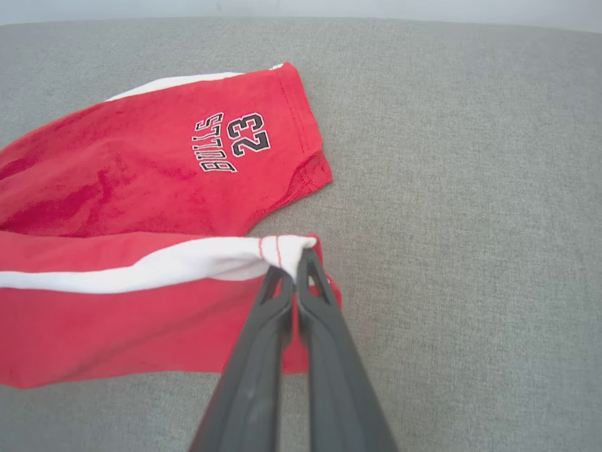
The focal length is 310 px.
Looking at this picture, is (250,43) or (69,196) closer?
(69,196)

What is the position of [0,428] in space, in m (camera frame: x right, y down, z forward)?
(-0.219, 0.147, 0.204)

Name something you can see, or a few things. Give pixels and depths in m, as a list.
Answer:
- garment [143,169]: 0.273 m

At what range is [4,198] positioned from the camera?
0.253m

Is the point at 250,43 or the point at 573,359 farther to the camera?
the point at 250,43

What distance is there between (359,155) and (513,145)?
13.1 cm

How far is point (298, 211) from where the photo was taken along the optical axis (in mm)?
251

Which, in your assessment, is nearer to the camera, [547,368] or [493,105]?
[547,368]

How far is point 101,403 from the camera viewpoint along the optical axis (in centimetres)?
21.2

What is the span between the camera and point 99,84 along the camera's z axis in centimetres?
35.0

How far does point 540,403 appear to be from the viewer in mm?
180

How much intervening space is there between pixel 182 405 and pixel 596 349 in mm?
285

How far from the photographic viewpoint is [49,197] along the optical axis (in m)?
0.256

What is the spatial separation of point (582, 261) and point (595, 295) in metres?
0.026

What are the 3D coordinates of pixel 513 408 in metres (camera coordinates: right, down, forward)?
(0.137, 0.117, 0.181)

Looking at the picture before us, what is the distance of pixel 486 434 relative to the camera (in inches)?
7.04

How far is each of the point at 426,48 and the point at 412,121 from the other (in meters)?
0.114

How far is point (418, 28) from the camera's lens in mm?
358
